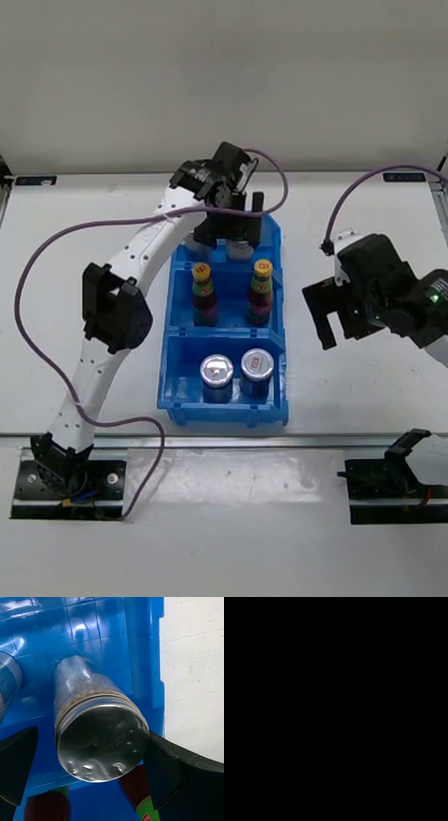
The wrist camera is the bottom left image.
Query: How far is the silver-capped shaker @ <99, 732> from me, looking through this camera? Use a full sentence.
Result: From the viewpoint of this photo, the silver-capped shaker @ <99, 732> is 10.6 centimetres away.
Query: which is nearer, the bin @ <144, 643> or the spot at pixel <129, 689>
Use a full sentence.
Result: Comparing how far the bin @ <144, 643> and the spot at pixel <129, 689> are from the camera, the nearer is the bin @ <144, 643>.
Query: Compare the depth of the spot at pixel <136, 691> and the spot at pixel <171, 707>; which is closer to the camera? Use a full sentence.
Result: Comparing the spot at pixel <136, 691> with the spot at pixel <171, 707>, the nearer to the camera is the spot at pixel <136, 691>.
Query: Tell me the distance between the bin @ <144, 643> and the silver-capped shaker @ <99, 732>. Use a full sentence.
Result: The 3D distance between the bin @ <144, 643> and the silver-capped shaker @ <99, 732> comes to 13.6 centimetres.
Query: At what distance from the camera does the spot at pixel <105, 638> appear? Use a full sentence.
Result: The distance from the camera to the spot at pixel <105, 638> comes out to 22.8 centimetres.
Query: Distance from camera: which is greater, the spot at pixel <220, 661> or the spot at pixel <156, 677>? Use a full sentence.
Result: Of the spot at pixel <220, 661> and the spot at pixel <156, 677>, the more remote from the camera is the spot at pixel <220, 661>.
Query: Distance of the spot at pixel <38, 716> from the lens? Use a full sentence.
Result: The estimated depth of the spot at pixel <38, 716> from the camera is 24.5 centimetres.
